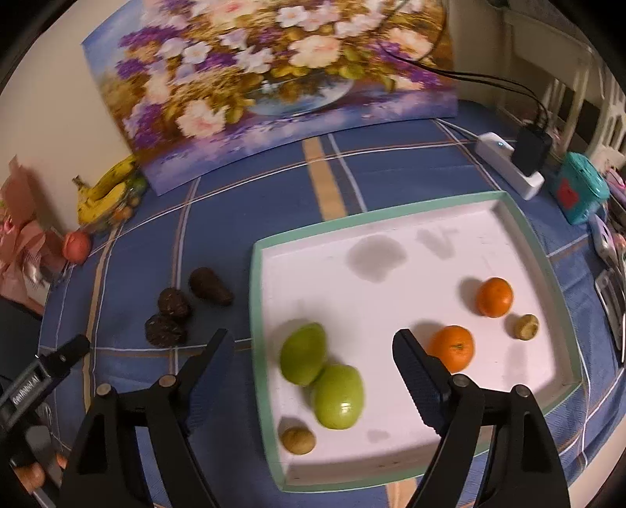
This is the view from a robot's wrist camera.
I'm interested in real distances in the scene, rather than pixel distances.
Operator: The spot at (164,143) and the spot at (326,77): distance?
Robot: 286mm
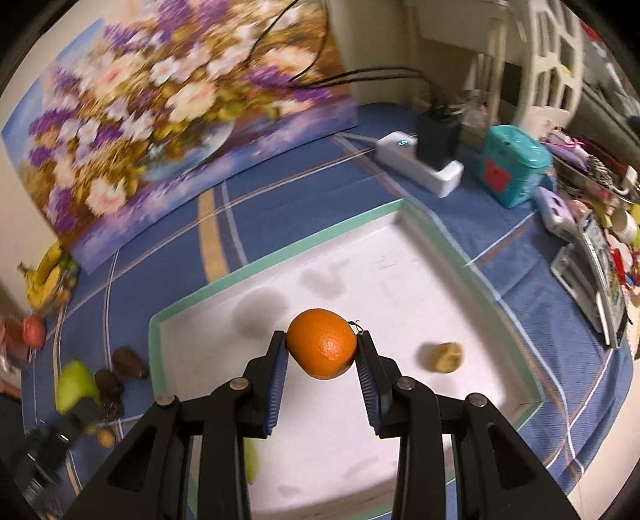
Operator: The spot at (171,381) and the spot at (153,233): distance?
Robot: 252mm
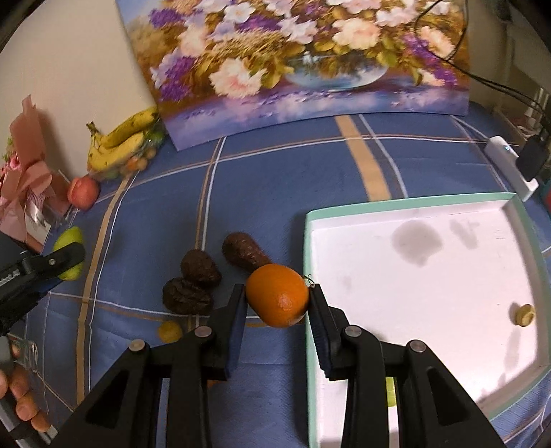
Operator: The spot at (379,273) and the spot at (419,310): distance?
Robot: 54mm
